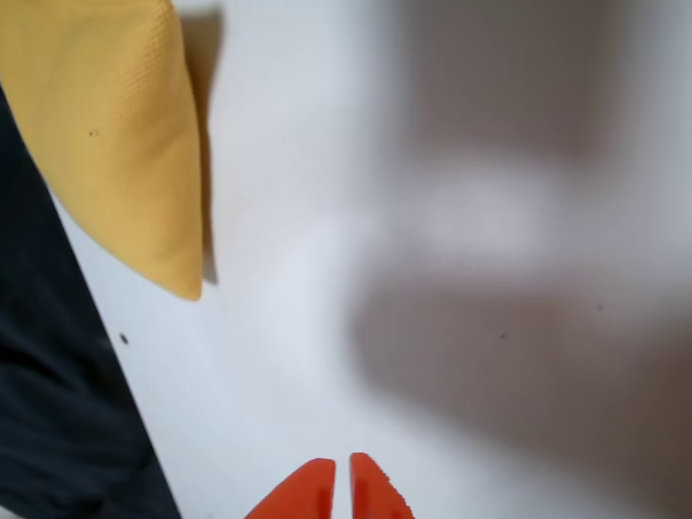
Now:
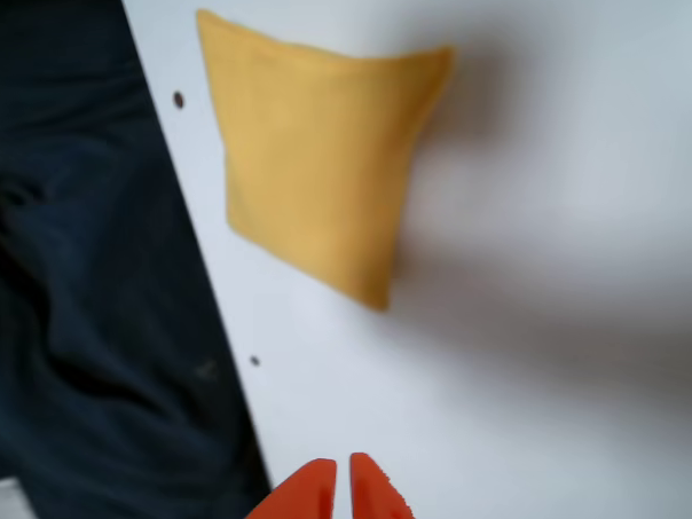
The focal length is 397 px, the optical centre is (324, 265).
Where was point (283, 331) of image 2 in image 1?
[141, 312]
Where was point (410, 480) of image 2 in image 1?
hidden
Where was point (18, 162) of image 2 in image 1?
out of view
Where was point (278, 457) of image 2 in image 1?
[159, 440]
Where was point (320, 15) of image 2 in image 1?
out of view
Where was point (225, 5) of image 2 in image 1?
out of view
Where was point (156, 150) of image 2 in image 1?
hidden
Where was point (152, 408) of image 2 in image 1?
[52, 377]
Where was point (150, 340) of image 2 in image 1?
[44, 307]
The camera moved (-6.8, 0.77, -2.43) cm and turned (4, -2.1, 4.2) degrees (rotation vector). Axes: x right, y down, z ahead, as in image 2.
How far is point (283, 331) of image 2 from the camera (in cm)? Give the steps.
In image 1: (141, 312)
Lens distortion: small
Without the rotation = (141, 312) rotated by (-4, 2.1, -4.2) degrees = (161, 352)
Shift in x = 161 - 283 = -122 px
Pixels from centre = 161 - 324 = -163 px
Depth = (focal length * move right - pixels from centre * move ahead) / shift = (397 * (-6.8) - (-163) * (-2.43)) / (-122) = (-2699.6 - 396.09) / (-122) = -3095.69 / (-122) = 25.4 cm
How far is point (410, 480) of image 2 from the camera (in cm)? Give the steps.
In image 1: hidden, so can't triangulate
Depth by eye ≈ 24.4 cm
